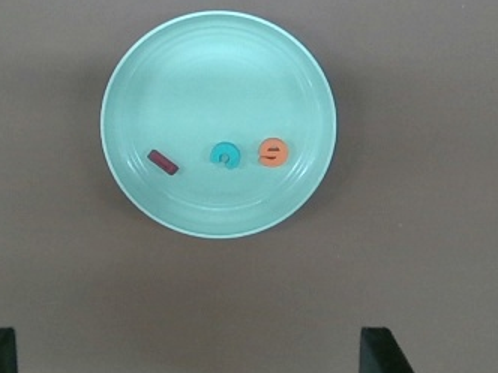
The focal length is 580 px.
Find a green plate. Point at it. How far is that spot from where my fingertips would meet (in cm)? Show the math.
Where the fingertips would meet: pixel (190, 339), depth ≈ 16.4 cm
Green plate: pixel (213, 77), depth ≈ 49.8 cm
Forward = object depth − fingertip depth = 49.8 − 16.4 = 33.4 cm
Right of the fingertips ≈ -0.1 cm
Down from the fingertips ≈ -9.9 cm
Total distance = √(forward² + right² + down²) = √(33.4² + (-0.1)² + (-9.9)²) = 34.8 cm
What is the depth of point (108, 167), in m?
0.52
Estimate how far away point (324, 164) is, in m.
0.49
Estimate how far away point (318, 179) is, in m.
0.50
